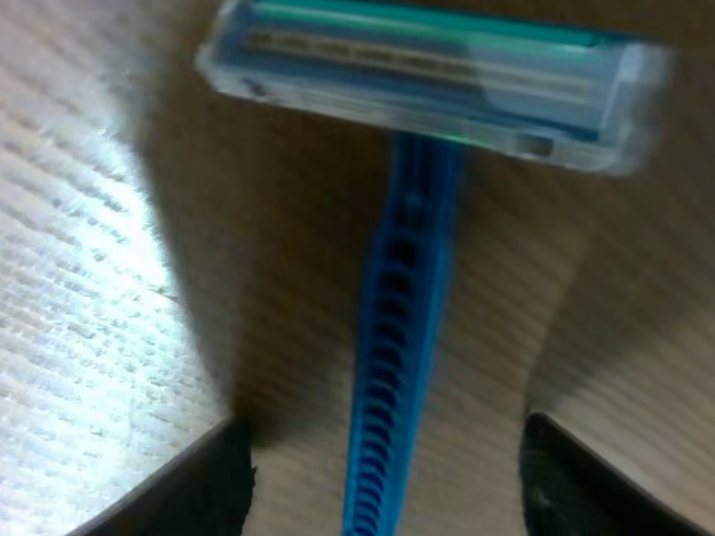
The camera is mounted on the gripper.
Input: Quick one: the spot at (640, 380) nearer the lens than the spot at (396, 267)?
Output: nope
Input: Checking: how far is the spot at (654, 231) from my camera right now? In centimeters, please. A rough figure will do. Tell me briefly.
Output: Depth: 8 centimetres.
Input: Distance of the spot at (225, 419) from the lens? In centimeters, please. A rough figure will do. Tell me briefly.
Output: Maybe 10 centimetres.
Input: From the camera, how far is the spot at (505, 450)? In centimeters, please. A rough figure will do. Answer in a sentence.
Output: The depth is 11 centimetres.
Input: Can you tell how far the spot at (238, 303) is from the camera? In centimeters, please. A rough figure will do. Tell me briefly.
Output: Somewhere near 8 centimetres.
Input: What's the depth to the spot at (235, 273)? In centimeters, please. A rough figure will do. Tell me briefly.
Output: Estimated at 8 centimetres.
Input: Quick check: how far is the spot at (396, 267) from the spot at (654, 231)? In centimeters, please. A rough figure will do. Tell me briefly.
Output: About 4 centimetres apart.
